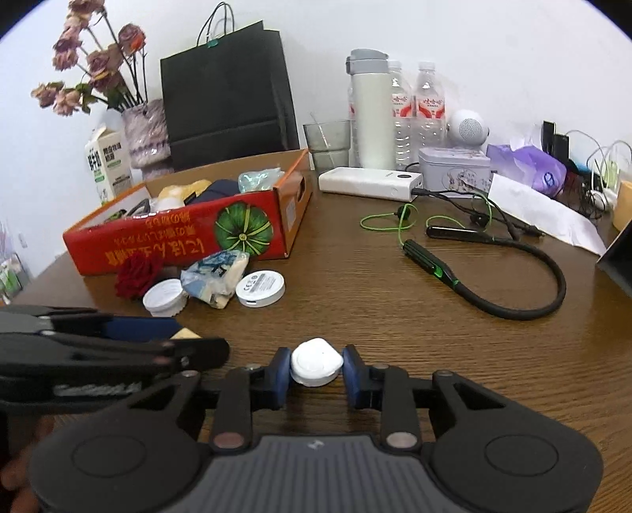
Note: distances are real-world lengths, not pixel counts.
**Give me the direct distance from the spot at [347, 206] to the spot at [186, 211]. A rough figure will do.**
From the spot at [347, 206] to the spot at [186, 211] it is 8 inches.

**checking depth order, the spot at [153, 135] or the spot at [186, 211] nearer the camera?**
The nearer to the camera, of the spot at [153, 135] and the spot at [186, 211], is the spot at [186, 211].

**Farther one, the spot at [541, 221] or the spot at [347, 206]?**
From the camera's viewpoint, the farther of the spot at [541, 221] and the spot at [347, 206] is the spot at [347, 206].

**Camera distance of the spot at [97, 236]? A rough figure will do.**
From where the picture was taken, the spot at [97, 236] is about 11 inches away.

